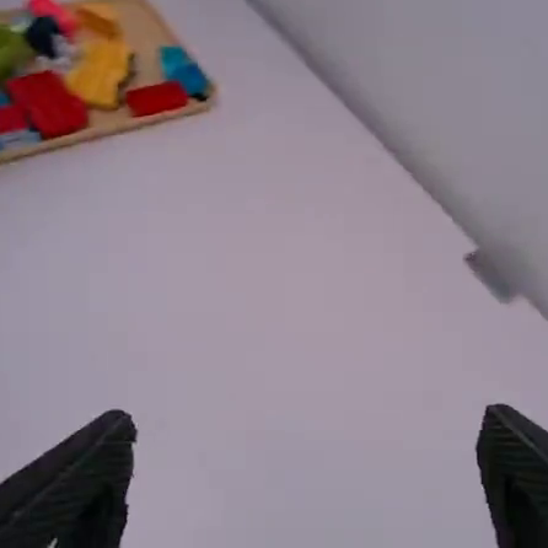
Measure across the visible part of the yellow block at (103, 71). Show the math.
Physical span ≈ 5.7 cm
Edges: (77, 63), (124, 78)
Span in pixels = √((124 − 77)² + (78 − 63)²) = 49 px
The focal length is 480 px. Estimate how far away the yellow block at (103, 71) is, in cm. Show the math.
Depth = focal length × physical span ÷ span in pixels = 480 × 5.7 ÷ 49 = 55.8 cm
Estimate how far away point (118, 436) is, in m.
0.087
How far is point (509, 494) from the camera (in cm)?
8.3
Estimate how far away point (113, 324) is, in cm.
41.5
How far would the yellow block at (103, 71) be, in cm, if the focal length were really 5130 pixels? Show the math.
Depth = focal length × physical span ÷ span in pixels = 5130 × 5.7 ÷ 49 = 596.8 cm
